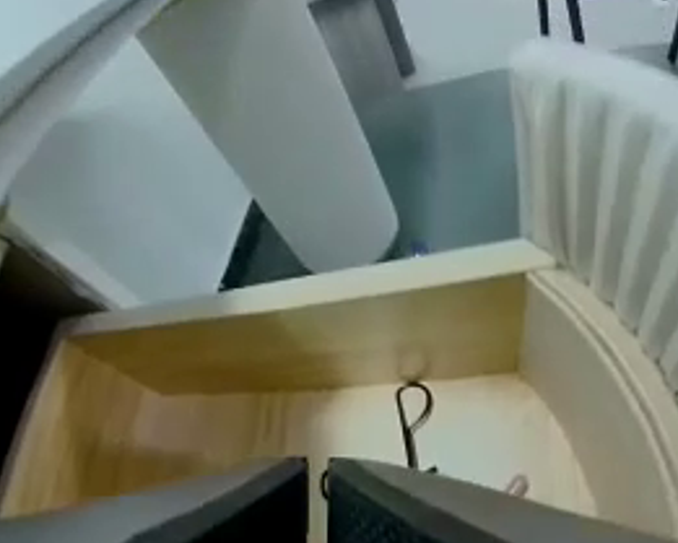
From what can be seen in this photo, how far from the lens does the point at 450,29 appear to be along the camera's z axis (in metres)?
2.021

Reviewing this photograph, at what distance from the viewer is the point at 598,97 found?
0.078 metres

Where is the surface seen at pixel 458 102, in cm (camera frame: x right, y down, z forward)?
(41.2, -57.5, 126.2)

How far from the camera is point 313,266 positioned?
956 millimetres

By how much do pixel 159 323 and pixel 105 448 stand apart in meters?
0.120

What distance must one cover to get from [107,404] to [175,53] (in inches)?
19.98

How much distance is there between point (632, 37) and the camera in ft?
4.113

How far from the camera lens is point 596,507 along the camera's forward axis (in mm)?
150

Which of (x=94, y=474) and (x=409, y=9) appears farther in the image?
(x=409, y=9)

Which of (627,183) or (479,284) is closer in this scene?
(627,183)

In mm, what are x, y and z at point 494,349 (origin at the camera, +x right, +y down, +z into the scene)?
(74, 37, 181)

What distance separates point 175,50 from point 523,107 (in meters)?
0.575

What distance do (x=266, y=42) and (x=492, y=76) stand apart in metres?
1.049

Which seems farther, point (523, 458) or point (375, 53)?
point (375, 53)

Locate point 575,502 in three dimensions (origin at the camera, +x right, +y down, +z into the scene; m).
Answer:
(0.111, 0.107, 0.155)

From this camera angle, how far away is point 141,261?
2.652 ft

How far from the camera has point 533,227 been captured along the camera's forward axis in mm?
129

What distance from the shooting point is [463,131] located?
1.160 m

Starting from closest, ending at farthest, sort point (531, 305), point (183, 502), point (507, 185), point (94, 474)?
point (183, 502) → point (531, 305) → point (94, 474) → point (507, 185)

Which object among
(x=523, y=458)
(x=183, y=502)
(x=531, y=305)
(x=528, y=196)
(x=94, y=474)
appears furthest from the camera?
(x=94, y=474)

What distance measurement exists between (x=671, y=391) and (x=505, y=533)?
2.85 inches

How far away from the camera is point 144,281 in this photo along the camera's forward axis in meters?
0.811

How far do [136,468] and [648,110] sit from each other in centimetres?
31.6
